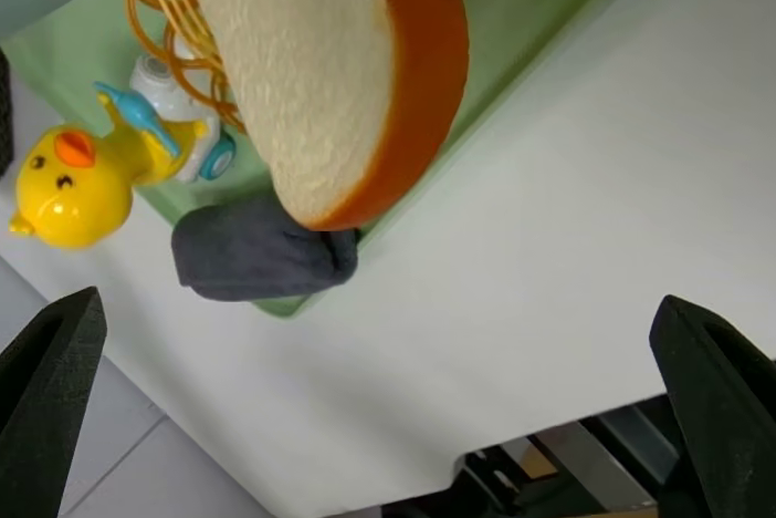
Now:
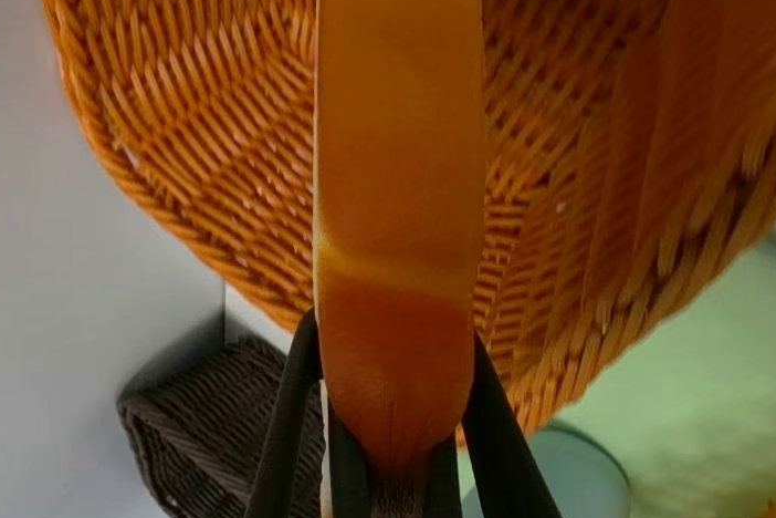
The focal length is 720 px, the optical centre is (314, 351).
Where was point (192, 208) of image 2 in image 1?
out of view
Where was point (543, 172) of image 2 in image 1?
out of view
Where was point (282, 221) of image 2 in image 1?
out of view
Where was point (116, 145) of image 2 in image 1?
out of view
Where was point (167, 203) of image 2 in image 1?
out of view
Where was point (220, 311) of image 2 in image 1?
out of view
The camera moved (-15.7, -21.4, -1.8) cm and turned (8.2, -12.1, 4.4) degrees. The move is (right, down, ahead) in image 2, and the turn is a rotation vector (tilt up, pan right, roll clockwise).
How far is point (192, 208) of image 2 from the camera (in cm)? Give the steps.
Same point in image 1: out of view, so can't triangulate
Estimated depth ≈ 27.7 cm
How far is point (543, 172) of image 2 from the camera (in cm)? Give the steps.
Same point in image 1: out of view, so can't triangulate
Estimated depth ≈ 23.7 cm
